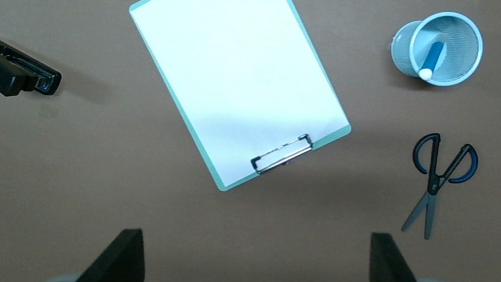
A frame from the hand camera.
From the fingertips, how far forward (along the gripper axis) is the blue marker @ 431,56?
(A) 33.7 centimetres
(B) 67.3 centimetres
Answer:
(A)
Lining up with the blue marker @ 431,56 — what's the left/right and up/down move for the gripper?
(A) 20.0 centimetres to the right / 7.7 centimetres down
(B) 20.0 centimetres to the right / 7.7 centimetres up
(C) 20.0 centimetres to the left / 7.7 centimetres up
(D) 20.0 centimetres to the left / 7.7 centimetres down
Answer:
(B)
